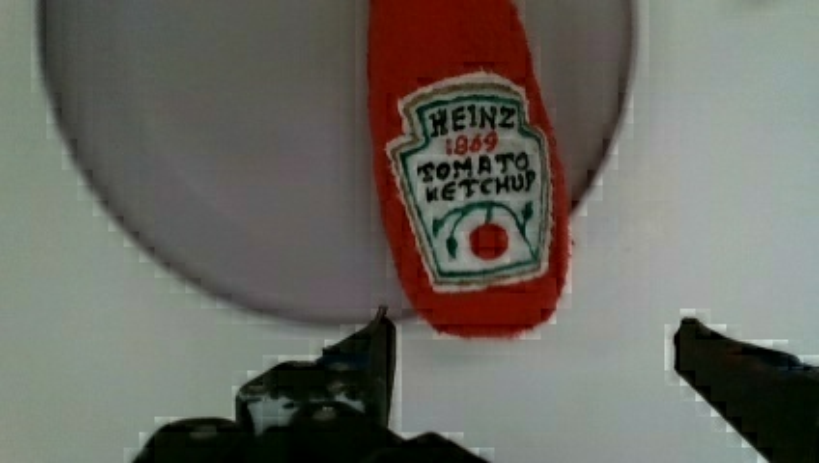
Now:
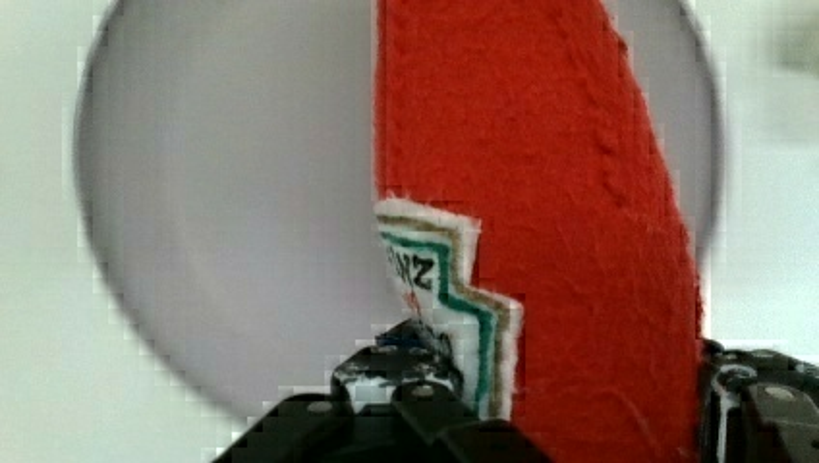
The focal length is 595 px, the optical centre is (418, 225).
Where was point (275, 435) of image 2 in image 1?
on the gripper
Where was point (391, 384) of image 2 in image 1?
on the gripper
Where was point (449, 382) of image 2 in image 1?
on the gripper
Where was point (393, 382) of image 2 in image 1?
on the gripper
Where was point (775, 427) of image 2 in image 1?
on the gripper
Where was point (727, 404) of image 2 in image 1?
on the gripper
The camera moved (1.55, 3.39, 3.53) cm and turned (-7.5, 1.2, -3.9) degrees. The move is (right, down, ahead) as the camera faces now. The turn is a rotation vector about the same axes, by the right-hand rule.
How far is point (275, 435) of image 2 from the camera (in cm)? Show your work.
Match in image 1: it moves with the camera, so can't triangulate
Depth ≈ 9.3 cm
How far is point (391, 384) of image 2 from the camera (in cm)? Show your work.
Match in image 1: it moves with the camera, so can't triangulate
Depth ≈ 11.3 cm
